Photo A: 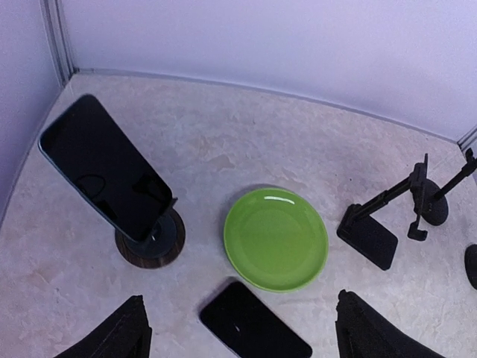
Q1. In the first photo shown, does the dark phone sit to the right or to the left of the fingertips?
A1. left

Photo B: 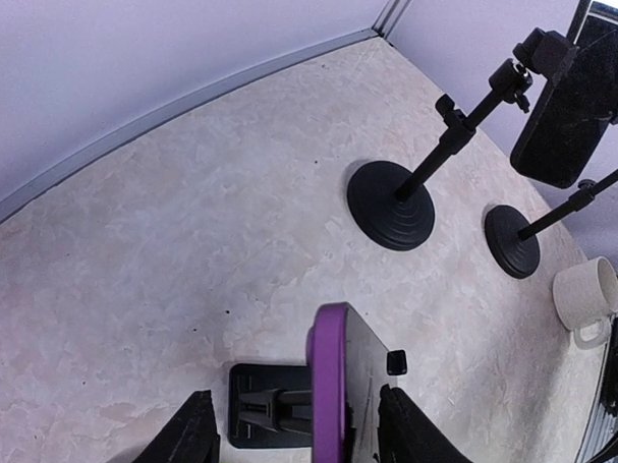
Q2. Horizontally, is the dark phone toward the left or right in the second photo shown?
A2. right

